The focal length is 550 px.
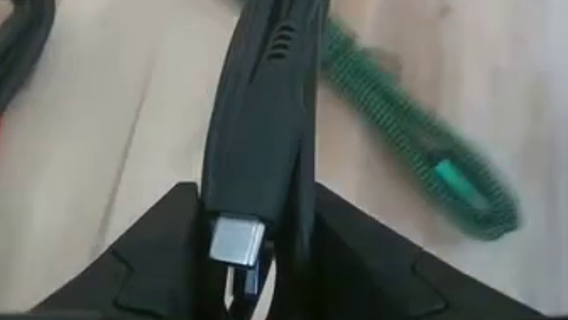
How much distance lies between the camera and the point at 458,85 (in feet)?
0.828

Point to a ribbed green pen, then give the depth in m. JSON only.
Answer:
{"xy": [379, 88], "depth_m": 0.225}

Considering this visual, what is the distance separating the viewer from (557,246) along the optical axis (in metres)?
0.243

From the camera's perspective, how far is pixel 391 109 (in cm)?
22.6

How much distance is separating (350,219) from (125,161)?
130 millimetres

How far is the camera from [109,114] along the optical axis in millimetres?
203

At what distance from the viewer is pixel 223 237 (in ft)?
0.297

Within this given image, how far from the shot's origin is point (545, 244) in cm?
24.2

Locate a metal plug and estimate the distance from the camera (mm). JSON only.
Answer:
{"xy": [239, 242], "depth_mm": 90}

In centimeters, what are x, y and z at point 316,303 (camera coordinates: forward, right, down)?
(9.3, 0.5, 2.3)

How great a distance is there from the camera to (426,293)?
0.224ft

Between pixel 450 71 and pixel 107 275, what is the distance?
0.216 meters

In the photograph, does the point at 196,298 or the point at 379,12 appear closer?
the point at 196,298

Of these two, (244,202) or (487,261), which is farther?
(487,261)

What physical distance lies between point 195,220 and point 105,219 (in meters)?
0.118

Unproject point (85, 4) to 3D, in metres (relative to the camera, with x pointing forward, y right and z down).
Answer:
(0.212, -0.082, -0.064)

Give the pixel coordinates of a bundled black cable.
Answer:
[286,4]

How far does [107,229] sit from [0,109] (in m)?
0.057

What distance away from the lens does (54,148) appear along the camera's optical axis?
0.194 meters

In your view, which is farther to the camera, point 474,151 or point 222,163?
point 474,151
